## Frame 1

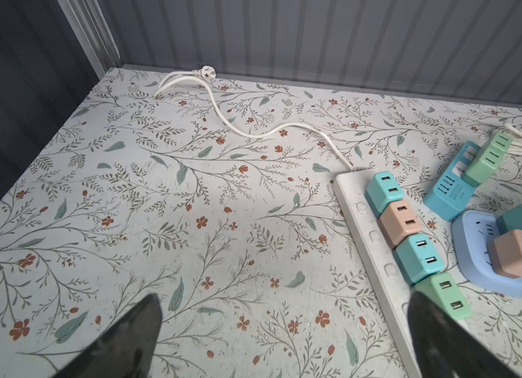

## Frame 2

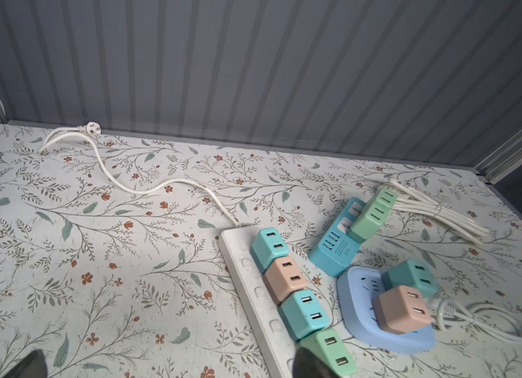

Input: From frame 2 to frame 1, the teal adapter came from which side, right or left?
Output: Left.
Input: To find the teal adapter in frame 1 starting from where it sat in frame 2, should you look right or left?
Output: Right.
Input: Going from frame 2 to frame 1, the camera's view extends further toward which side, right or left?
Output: Left.
